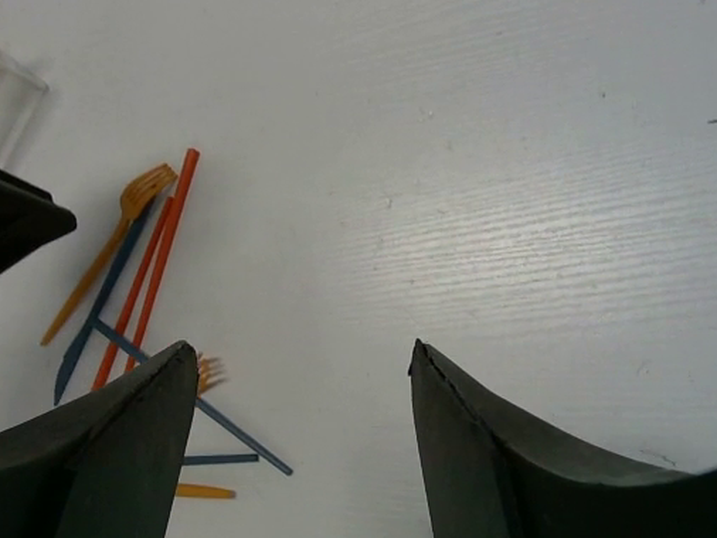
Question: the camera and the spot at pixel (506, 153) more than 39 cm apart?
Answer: no

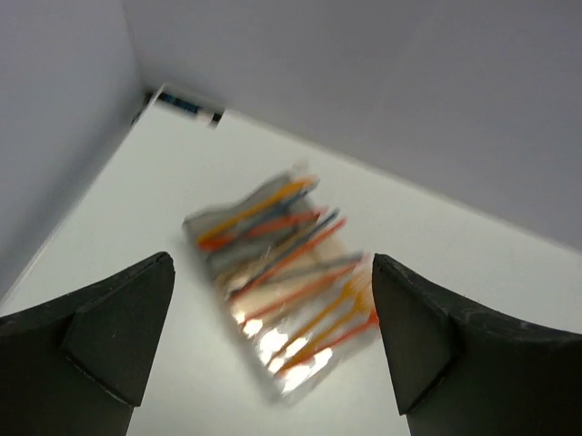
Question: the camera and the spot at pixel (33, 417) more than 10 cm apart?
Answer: no

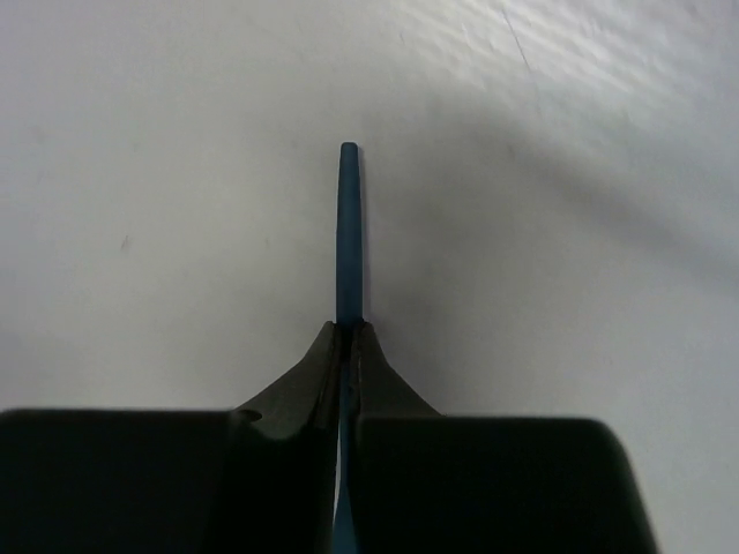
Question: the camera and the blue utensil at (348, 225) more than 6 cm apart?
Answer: yes

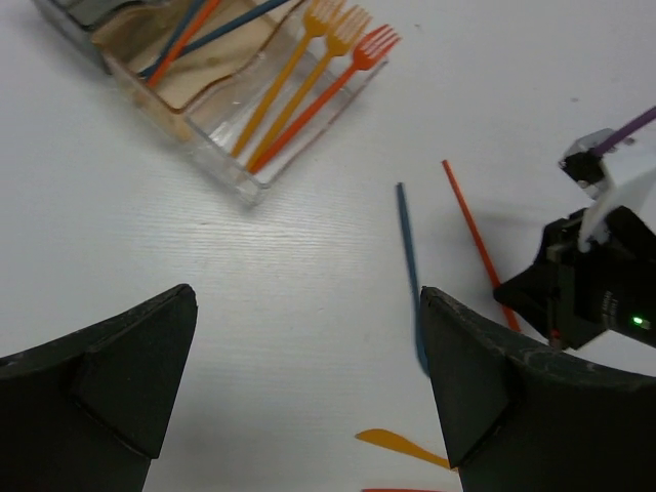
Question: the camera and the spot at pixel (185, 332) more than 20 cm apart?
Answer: no

